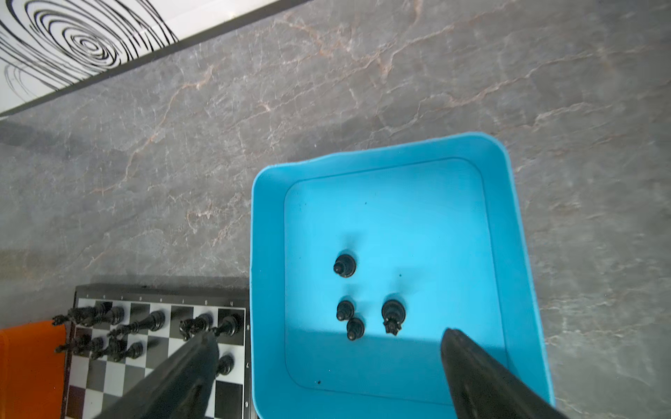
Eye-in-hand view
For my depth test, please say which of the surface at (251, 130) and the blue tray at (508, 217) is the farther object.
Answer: The surface at (251, 130)
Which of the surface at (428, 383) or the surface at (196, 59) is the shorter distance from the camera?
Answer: The surface at (428, 383)
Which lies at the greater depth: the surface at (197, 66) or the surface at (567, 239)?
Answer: The surface at (197, 66)
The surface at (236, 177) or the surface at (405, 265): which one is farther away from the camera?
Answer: The surface at (236, 177)
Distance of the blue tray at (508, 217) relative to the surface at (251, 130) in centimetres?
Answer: Approximately 25.8 cm
